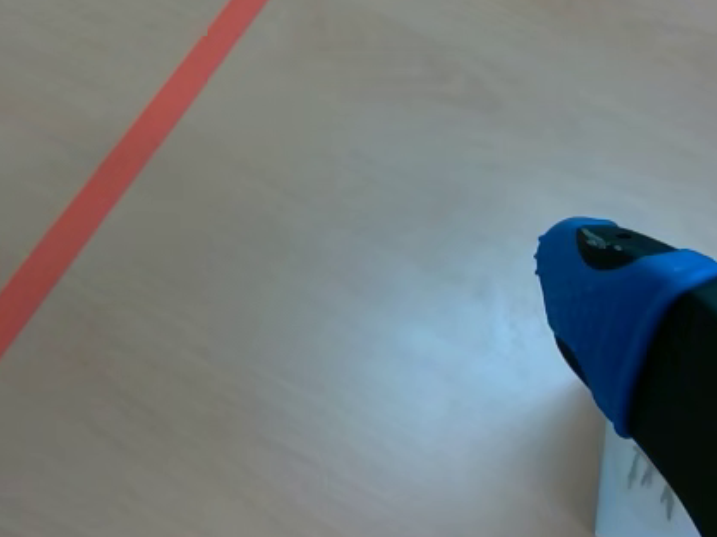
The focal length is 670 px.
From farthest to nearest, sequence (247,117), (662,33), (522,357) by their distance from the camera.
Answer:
(662,33) → (247,117) → (522,357)

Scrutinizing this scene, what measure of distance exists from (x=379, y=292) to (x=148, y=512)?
0.147 m

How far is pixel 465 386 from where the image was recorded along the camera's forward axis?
330 mm

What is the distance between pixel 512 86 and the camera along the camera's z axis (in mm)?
408

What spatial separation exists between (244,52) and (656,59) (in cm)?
26.5

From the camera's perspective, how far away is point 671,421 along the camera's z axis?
8.7 cm

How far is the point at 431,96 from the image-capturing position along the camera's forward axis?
396 mm

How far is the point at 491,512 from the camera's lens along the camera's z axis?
1.013 ft

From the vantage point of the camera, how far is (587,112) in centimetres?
40.8

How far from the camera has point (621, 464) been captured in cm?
30.2

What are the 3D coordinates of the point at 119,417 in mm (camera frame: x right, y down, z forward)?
(-108, 67, 301)

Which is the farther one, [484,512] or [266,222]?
[266,222]

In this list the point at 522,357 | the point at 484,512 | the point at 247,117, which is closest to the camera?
the point at 484,512

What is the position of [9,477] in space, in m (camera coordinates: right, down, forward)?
(-0.149, 0.090, 0.285)

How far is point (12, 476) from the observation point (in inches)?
11.22

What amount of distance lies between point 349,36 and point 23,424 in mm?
279

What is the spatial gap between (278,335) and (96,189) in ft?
0.405

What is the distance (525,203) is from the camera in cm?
37.6

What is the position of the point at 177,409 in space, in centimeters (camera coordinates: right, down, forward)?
(-8.2, 6.4, 30.6)

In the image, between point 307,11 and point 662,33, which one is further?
point 662,33

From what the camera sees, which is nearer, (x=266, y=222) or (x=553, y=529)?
(x=553, y=529)

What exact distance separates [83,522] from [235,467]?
6.7 cm

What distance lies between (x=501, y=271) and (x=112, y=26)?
0.267 m
